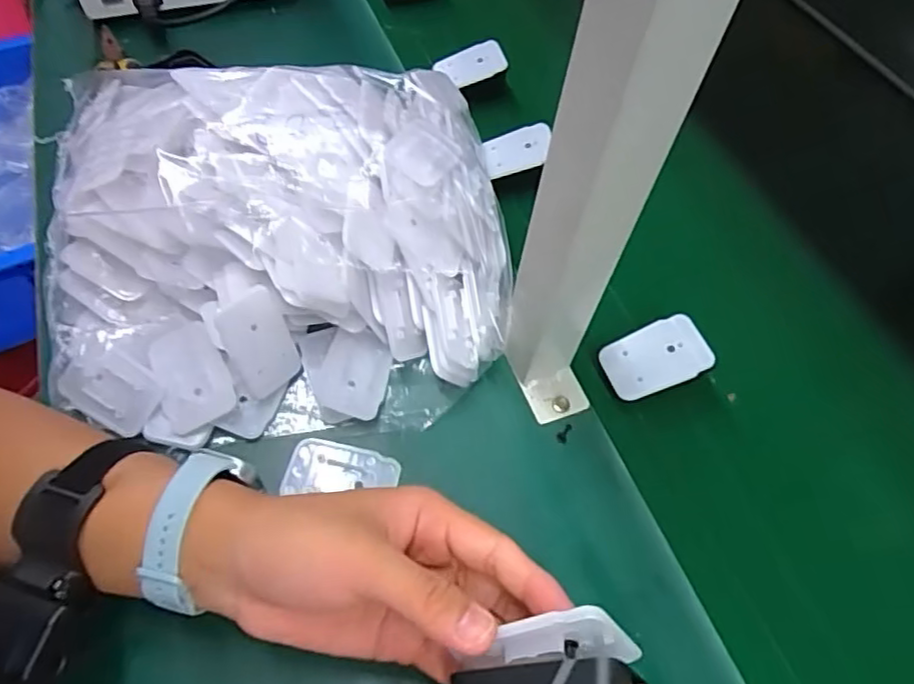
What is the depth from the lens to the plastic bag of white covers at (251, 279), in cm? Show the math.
Opposite edges: (46, 265), (512, 265)
Actual size across the line of sight ~ 33.1 cm
Size in the image = 512 - 46 = 466 px
Focal length ~ 610 px
Distance = focal length * actual size / size in the image = 610 * 33.1 / 466 = 43.3 cm
